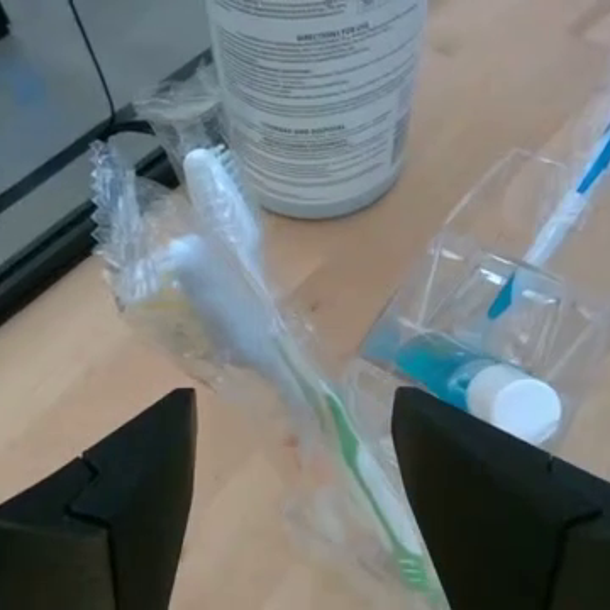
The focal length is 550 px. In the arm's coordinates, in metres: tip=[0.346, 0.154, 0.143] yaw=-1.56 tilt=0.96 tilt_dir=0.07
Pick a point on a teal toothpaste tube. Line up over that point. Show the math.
Teal toothpaste tube: at (466, 380)
Spot straight below the gripper: (299, 556)
Gap right in the image ≈ 0.061 m
Gap up in the image ≈ 0.043 m
Image right, in the arm's axes = (cos(yaw), sin(yaw)) = (cos(-1.56), sin(-1.56)) = (0.011, -1.000)
Image up, in the arm's axes = (-sin(yaw), cos(yaw)) = (1.000, 0.011)
Move = gap right × image right + gap up × image up = 0.061 × (0.011, -1.000) + 0.043 × (1.000, 0.011) = (0.044, -0.061) m
Target = tip + move = (0.346, 0.154) + (0.044, -0.061) = (0.390, 0.093) m
Distance to move = √(0.044² + (-0.061)²) = 0.075 m
Already lined up (within 0.02 m)? 0.075 ≥ 0.02, so no
